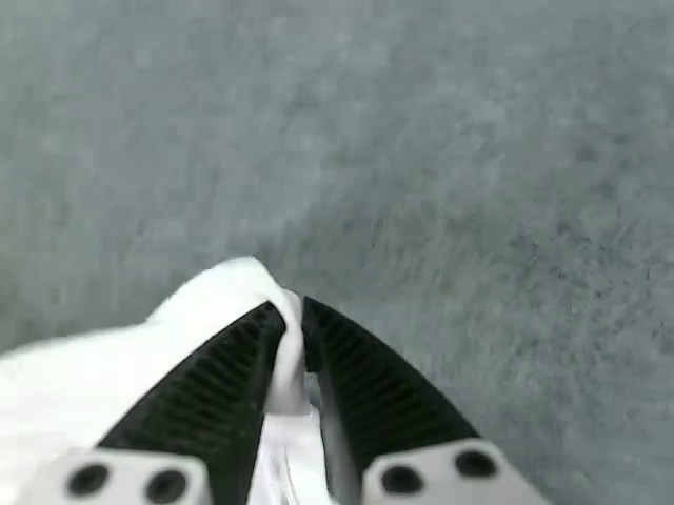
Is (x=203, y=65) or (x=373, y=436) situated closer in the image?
(x=373, y=436)

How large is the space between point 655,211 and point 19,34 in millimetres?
288

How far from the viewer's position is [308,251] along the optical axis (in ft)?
0.673

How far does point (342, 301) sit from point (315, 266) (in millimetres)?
19

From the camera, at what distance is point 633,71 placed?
0.735ft

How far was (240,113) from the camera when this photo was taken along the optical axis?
20.1cm

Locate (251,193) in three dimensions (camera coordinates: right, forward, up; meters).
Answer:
(-0.034, 0.201, 0.022)

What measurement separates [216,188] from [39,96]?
7.8 cm

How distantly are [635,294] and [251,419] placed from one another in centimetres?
20.5

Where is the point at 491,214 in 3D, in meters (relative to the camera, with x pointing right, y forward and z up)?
(0.072, 0.217, 0.014)

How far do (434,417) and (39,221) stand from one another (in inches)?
6.92

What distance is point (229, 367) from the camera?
0.104 metres

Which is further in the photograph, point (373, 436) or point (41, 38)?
point (41, 38)

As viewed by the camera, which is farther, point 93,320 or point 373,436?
point 93,320

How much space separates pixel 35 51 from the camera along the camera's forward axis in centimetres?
19.2

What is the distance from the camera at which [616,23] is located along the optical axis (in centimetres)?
22.2

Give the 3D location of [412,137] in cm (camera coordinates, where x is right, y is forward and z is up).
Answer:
(3.6, 21.2, 4.8)

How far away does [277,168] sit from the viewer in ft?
0.664

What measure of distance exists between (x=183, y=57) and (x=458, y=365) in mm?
176

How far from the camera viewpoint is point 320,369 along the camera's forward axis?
0.114 m

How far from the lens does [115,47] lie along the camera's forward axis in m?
0.195
